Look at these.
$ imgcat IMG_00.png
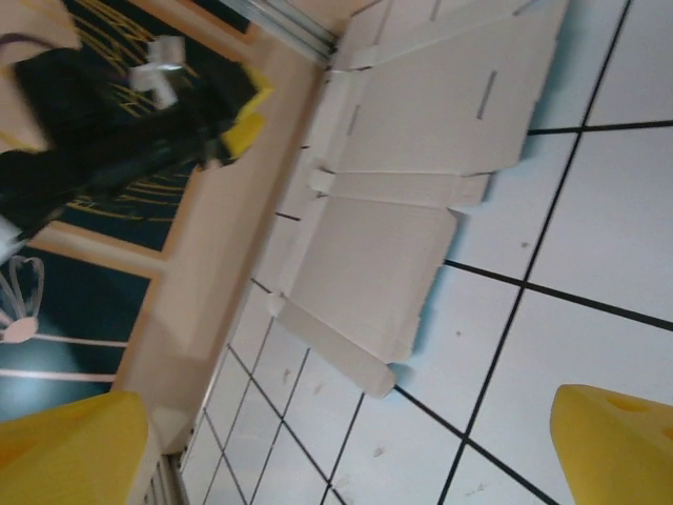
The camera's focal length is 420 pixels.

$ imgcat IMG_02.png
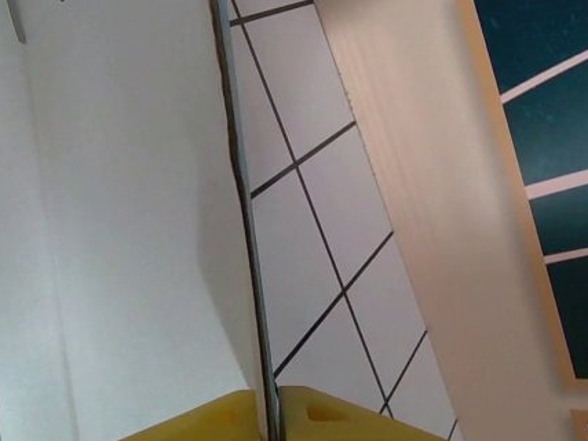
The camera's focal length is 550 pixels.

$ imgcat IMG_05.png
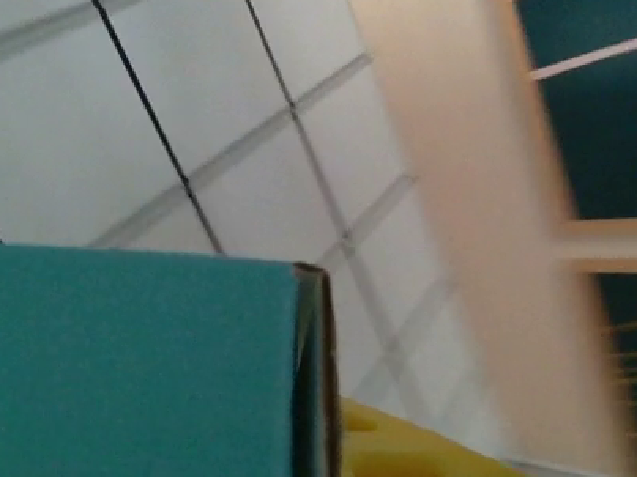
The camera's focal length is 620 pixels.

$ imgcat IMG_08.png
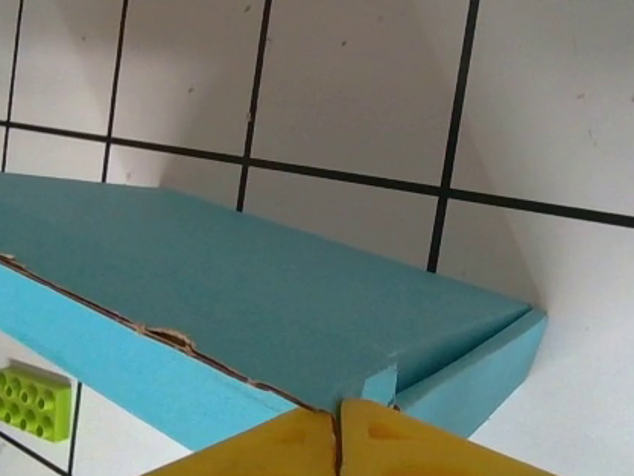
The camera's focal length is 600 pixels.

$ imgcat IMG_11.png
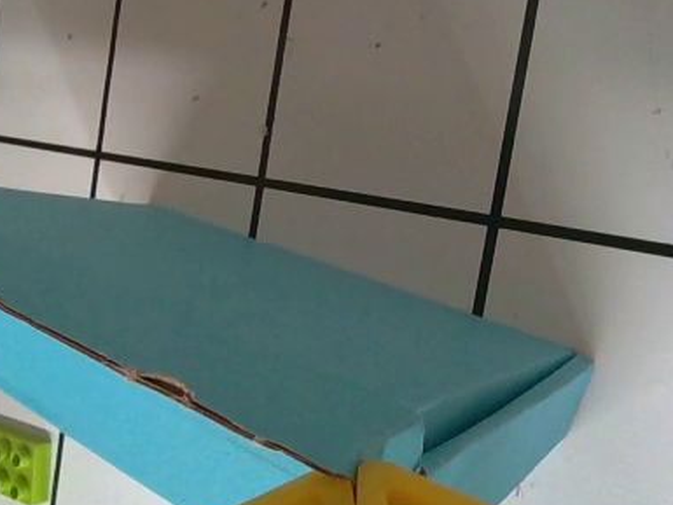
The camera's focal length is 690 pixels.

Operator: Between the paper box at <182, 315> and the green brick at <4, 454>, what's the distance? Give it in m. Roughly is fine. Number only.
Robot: 0.26
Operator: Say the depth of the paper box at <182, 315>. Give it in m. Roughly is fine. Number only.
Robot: 0.14
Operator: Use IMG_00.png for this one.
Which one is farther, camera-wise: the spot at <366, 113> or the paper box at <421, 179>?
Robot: spot at <366, 113>
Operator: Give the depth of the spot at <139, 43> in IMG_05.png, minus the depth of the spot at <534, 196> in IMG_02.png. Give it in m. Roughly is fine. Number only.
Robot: -0.10
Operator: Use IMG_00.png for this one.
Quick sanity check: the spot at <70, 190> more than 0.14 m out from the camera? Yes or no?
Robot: Yes.
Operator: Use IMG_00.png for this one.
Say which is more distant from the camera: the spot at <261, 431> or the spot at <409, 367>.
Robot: spot at <261, 431>
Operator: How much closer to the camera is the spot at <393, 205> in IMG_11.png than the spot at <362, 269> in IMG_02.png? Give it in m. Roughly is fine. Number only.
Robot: 0.17
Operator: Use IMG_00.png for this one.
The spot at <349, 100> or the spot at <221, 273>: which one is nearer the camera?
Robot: spot at <349, 100>
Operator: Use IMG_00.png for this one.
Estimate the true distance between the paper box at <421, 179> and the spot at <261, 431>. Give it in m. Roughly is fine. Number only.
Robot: 0.31
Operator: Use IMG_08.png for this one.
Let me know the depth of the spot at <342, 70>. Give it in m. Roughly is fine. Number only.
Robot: 0.26
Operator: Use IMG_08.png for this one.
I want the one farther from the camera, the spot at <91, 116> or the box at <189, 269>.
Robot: spot at <91, 116>
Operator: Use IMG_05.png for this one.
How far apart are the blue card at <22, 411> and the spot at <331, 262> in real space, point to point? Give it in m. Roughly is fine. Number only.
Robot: 0.37
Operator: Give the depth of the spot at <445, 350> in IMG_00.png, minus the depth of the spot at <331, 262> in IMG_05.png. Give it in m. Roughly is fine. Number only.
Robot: -0.14
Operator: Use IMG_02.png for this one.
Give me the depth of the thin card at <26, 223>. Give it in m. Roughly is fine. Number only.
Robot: 0.20
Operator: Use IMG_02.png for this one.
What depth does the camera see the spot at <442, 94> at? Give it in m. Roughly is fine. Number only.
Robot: 0.40
